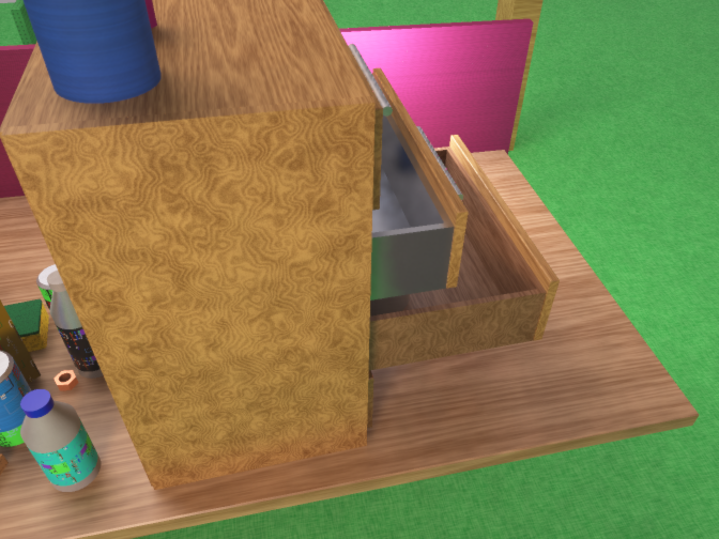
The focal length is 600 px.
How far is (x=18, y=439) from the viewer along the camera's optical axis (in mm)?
797

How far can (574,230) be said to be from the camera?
252.7 cm

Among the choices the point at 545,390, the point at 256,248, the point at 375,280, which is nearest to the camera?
the point at 256,248

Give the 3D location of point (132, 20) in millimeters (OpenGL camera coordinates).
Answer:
(-168, 184, -455)

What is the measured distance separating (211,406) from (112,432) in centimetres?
22.7

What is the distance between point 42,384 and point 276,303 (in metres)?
0.485

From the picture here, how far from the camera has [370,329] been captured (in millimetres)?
686

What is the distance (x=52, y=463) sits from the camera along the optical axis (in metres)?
0.715

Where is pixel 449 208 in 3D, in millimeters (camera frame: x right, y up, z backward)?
(93, 63, -617)

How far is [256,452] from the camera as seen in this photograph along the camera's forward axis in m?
0.758

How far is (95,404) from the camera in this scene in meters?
0.856

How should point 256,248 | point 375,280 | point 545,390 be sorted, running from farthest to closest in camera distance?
point 545,390
point 375,280
point 256,248

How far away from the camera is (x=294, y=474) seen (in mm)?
775

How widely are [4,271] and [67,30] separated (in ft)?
2.507

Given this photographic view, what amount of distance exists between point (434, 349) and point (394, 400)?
159 mm

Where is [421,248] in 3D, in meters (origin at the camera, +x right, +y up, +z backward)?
(0.064, 0.021, -0.621)

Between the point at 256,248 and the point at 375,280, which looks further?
the point at 375,280

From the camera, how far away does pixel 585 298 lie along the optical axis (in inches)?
40.06

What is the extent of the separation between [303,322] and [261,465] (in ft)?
0.850

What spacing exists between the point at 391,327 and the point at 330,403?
4.85 inches

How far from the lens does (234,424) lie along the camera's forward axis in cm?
71.0

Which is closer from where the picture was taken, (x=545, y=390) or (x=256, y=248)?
(x=256, y=248)
